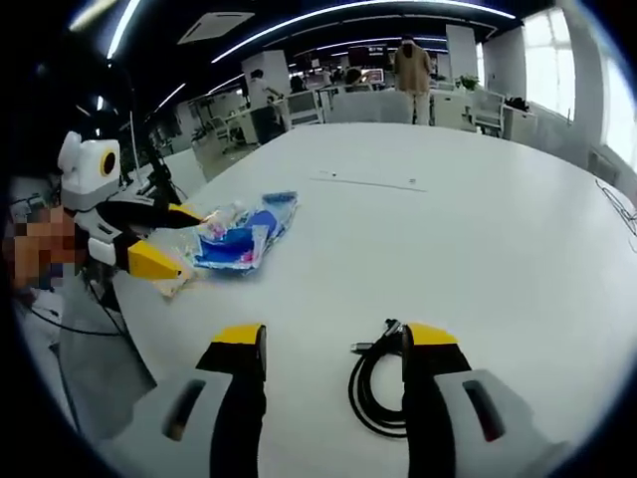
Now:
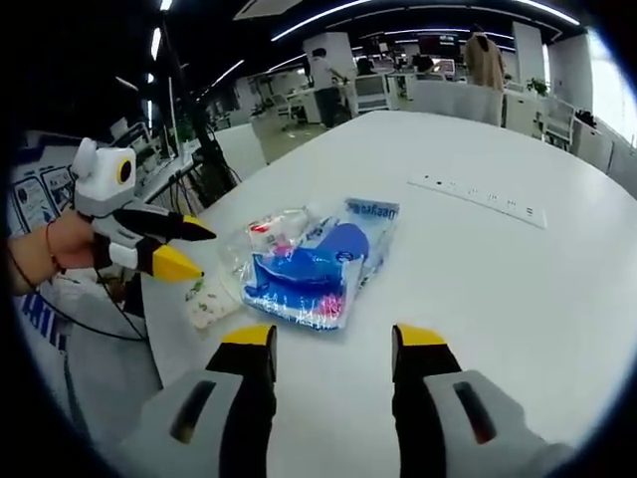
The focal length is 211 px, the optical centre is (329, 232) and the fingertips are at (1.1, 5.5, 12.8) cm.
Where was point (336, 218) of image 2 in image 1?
[255, 209]
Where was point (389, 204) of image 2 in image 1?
[289, 192]
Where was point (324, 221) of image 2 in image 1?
[248, 212]
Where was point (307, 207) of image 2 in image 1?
[234, 203]
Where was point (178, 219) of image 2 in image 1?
[163, 208]
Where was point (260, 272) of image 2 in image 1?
[204, 245]
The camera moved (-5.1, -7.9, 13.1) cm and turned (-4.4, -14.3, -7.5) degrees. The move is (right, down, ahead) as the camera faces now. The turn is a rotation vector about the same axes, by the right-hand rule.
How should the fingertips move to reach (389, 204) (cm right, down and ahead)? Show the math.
Match in image 1: (289, 192)
Lens distortion: too large to triangulate
Estimated depth: about 30.7 cm
Right of the camera: about 9.1 cm
Down from the camera: about -4.2 cm
Offset = (right, down, depth) - fingertips = (9.1, -4.2, 30.7) - (1.1, 5.5, 12.8) = (8.0, -9.7, 17.9) cm
Between the fingers? no
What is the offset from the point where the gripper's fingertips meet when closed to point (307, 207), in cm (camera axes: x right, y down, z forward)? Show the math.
Match in image 1: (234, 203)
Lens distortion: too large to triangulate
Estimated depth: about 33.3 cm
Right of the camera = (x - centre x) * depth / focal length = (307 - 329) * 33.3 / 211 = -3.5 cm
Down from the camera = (y - centre y) * depth / focal length = (207 - 232) * 33.3 / 211 = -3.9 cm
Offset = (right, down, depth) - fingertips = (-3.5, -3.9, 33.3) - (1.1, 5.5, 12.8) = (-4.6, -9.4, 20.5) cm
Between the fingers? no
